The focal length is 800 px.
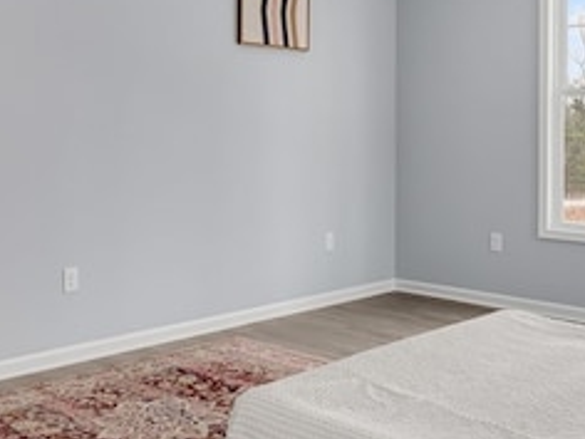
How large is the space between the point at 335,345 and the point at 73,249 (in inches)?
57.4

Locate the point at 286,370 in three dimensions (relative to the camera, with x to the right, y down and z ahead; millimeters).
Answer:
(-26, 705, 3905)

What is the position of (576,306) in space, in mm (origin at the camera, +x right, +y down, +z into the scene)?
(1727, 514, 4899)

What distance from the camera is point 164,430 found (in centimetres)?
315

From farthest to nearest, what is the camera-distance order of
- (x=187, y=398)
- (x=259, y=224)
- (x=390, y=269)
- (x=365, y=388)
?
1. (x=390, y=269)
2. (x=259, y=224)
3. (x=187, y=398)
4. (x=365, y=388)

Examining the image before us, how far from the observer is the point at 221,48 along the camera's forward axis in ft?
15.1

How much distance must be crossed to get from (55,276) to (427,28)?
3055 mm

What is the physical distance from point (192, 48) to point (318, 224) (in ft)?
4.95

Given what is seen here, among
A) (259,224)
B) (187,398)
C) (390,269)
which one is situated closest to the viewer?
(187,398)

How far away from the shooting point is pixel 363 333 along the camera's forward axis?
15.2ft

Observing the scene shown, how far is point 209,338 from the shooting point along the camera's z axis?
4516 mm

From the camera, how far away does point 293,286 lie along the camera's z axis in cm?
520

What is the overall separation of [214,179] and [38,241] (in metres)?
1.13

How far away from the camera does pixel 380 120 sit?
5680mm

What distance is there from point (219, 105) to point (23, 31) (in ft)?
4.09

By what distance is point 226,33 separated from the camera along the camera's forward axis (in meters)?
4.62

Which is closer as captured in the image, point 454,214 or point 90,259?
point 90,259

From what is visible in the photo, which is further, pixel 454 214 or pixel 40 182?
pixel 454 214

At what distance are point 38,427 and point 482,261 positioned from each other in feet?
10.4

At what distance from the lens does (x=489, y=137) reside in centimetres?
522

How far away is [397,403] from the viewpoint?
6.44 feet

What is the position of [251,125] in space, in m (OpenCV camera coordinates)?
(-0.25, -0.58, 4.82)
